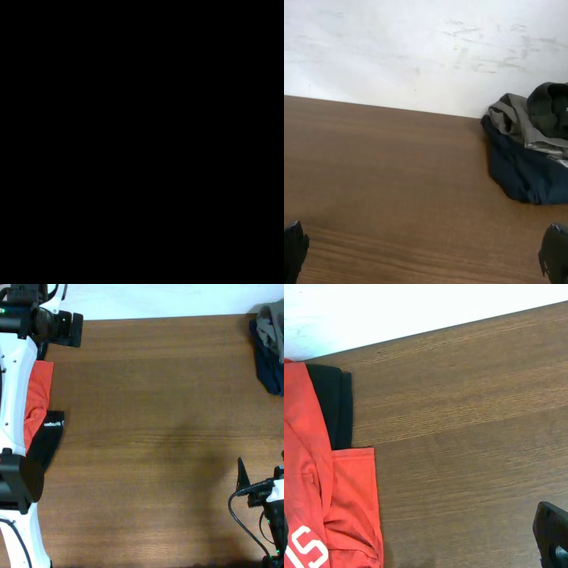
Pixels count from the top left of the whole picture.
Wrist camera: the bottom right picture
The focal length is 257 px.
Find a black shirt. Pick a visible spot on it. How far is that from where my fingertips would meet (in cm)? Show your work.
Where the fingertips would meet: pixel (409, 517), depth ≈ 9.5 cm
Black shirt: pixel (334, 394), depth ≈ 36.1 cm
Forward = object depth − fingertip depth = 36.1 − 9.5 = 26.6 cm
Right of the fingertips ≈ -10.8 cm
Down from the fingertips ≈ -7.8 cm
Total distance = √(forward² + right² + down²) = √(26.6² + (-10.8)² + (-7.8)²) = 29.7 cm
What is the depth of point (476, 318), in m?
0.36
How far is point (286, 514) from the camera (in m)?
0.31
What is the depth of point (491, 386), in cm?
34.9
